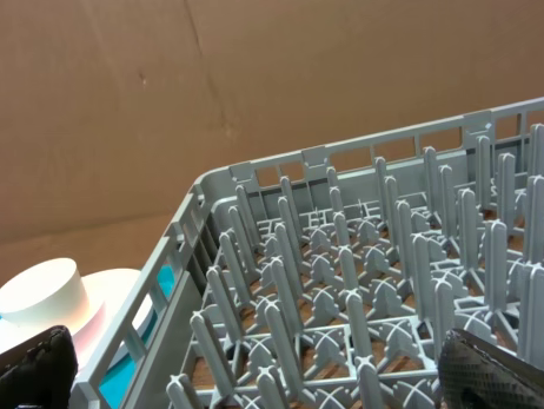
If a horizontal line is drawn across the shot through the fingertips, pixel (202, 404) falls below it.
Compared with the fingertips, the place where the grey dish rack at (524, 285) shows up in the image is higher.
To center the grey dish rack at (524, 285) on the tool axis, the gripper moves 16 centimeters right and 7 centimeters down.
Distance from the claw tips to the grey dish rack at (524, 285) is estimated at 21 centimeters.
